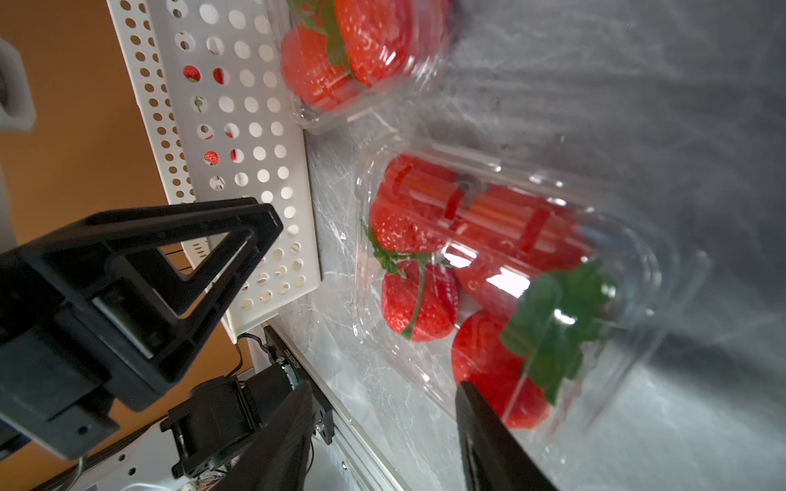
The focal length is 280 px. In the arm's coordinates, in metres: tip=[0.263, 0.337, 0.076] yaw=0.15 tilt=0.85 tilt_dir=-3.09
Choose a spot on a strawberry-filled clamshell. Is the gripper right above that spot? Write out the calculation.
Strawberry-filled clamshell: at (638, 254)
Spot straight below the gripper: (453, 341)
Error right in the picture ≈ 0.045 m
Error up in the picture ≈ 0.047 m
Picture right, in the arm's axes = (cos(yaw), sin(yaw)) = (cos(0.15), sin(0.15)) = (0.989, 0.149)
Picture up, in the arm's axes = (-sin(yaw), cos(yaw)) = (-0.149, 0.989)
Move = error right * picture right + error up * picture up = 0.045 * (0.989, 0.149) + 0.047 * (-0.149, 0.989) = (0.038, 0.053) m
Goal = tip + move = (0.263, 0.337) + (0.038, 0.053) = (0.301, 0.390) m
Distance to move = sqrt(0.038^2 + 0.053^2) = 0.065 m
Lined up (within 0.02 m)? 0.065 >= 0.02, so no
